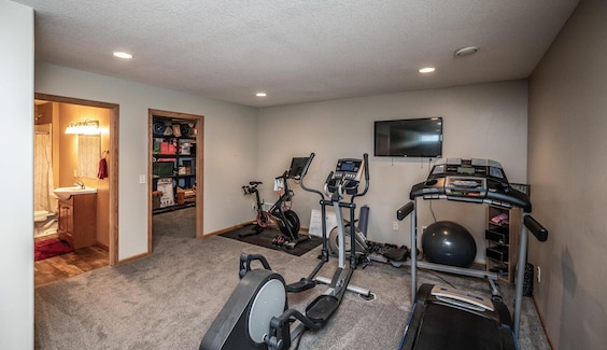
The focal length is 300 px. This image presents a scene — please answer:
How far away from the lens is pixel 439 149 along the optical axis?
4.05 m

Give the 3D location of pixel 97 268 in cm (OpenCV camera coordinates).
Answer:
(-254, 116, 363)

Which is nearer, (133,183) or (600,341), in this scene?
(600,341)

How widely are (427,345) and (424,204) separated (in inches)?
102

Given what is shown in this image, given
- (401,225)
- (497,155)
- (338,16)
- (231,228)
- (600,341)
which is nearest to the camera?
(600,341)

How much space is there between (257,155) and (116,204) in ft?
9.19

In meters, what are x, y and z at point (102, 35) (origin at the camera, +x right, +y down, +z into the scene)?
(-1.61, -1.12, 2.41)

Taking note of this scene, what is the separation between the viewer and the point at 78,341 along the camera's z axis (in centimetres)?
220

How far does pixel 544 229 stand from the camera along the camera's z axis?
1.67 m

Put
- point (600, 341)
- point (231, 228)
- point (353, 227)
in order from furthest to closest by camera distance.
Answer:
point (231, 228) > point (353, 227) > point (600, 341)

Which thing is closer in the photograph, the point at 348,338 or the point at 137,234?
the point at 348,338

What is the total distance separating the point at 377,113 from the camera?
4.62 meters

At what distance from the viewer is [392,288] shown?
3180 millimetres

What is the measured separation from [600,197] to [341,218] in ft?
6.43

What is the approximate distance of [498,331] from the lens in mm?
2017

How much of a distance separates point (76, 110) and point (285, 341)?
189 inches

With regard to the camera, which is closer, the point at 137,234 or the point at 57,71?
the point at 57,71

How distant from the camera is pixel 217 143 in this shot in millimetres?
5182

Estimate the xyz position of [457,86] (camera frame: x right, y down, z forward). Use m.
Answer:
(2.02, -1.15, 3.98)

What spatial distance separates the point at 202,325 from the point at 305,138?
363 centimetres

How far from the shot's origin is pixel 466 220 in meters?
3.93

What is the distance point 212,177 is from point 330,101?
7.84 ft

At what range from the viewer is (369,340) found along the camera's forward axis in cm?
226
